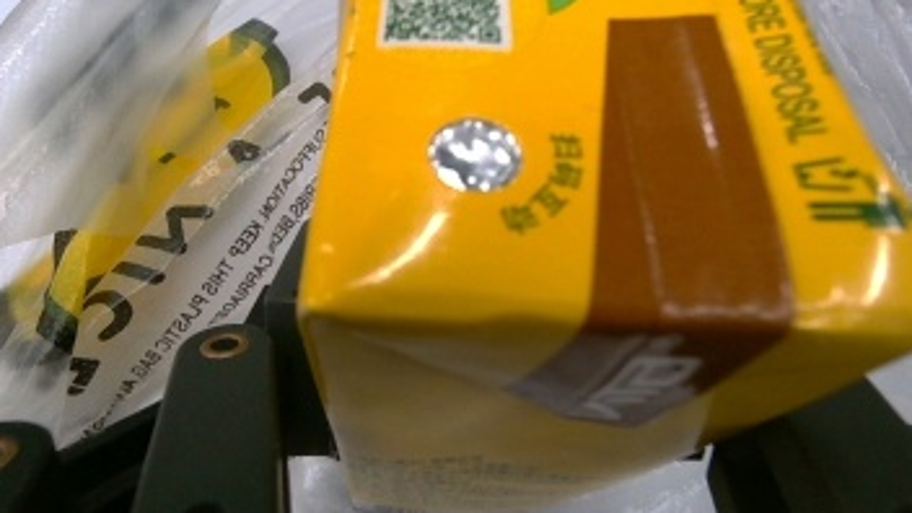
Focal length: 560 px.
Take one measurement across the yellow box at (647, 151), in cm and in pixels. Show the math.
Actual span ≈ 5.0 cm
Edges: (308, 271), (838, 84)
Apparent span = √((838 − 308)² + (271 − 84)²) = 562 px
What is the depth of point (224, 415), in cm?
6.4
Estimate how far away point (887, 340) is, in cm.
4.3
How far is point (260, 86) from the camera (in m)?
0.160
